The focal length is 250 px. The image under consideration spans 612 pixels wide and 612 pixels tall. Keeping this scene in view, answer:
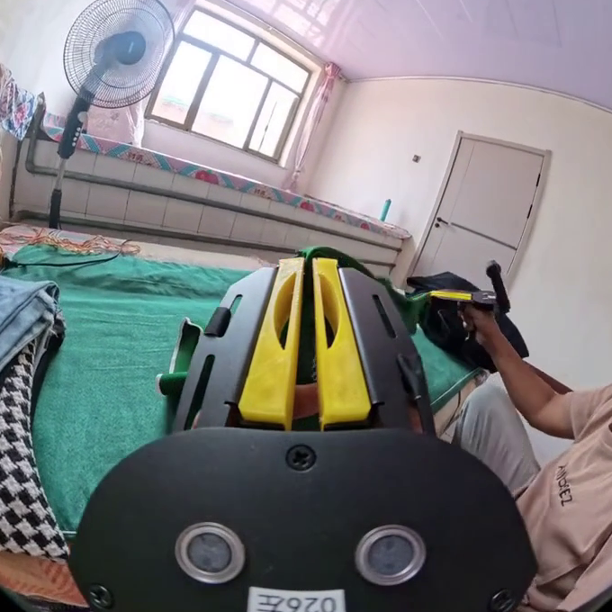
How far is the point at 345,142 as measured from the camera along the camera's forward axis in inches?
133.28

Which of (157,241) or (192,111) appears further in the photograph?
(192,111)

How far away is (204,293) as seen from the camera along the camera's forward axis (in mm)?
742

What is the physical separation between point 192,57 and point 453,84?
11.529ft

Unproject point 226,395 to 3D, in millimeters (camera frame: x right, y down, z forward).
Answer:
(-22, 26, 69)

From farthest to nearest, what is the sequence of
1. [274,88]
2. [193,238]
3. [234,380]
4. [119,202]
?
[274,88]
[193,238]
[119,202]
[234,380]

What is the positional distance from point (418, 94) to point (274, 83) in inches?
84.25

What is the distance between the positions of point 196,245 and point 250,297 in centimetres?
158.3

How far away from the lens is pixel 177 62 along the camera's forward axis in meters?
1.975

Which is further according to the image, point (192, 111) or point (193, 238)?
point (192, 111)

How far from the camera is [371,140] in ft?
10.159

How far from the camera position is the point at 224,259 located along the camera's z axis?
3.481ft

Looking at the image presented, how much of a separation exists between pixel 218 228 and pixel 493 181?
9.467 ft

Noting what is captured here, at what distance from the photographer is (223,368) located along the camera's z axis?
75mm

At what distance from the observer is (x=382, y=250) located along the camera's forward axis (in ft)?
9.211

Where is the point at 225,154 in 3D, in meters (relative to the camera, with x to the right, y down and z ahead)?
(-1.143, -2.063, 2.997)

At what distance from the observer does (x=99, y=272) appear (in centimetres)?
56.8

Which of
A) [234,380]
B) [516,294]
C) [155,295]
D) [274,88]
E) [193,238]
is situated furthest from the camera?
[274,88]

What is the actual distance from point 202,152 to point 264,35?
2.007 meters

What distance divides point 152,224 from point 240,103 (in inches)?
109.95

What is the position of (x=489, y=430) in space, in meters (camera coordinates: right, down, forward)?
(0.442, 0.327, 0.495)

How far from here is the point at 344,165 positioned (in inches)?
135.47
